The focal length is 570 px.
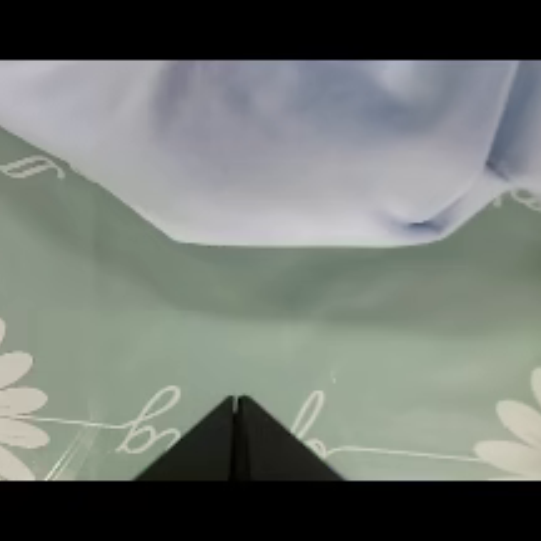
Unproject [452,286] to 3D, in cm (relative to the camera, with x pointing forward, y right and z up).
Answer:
(25.1, 7.7, -0.7)

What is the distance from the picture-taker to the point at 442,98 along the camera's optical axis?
0.235 m

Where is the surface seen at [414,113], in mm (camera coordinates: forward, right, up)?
(238, 57, 62)

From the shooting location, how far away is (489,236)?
24.6cm

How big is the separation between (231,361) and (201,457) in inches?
4.92

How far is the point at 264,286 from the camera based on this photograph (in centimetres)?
25.5

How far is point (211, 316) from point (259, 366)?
32mm

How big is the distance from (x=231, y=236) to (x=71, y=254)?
0.243ft

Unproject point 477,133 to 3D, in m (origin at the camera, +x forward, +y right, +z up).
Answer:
(0.235, 0.081, 0.053)

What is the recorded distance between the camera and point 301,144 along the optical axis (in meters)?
0.242

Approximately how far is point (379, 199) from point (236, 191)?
2.35 inches

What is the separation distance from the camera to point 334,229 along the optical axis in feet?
0.814

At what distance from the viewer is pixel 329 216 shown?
24.8 centimetres

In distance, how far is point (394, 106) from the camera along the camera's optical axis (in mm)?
237

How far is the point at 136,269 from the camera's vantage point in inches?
10.11

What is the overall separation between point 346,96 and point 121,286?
127 millimetres

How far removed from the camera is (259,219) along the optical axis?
248mm

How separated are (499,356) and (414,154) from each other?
0.315 ft
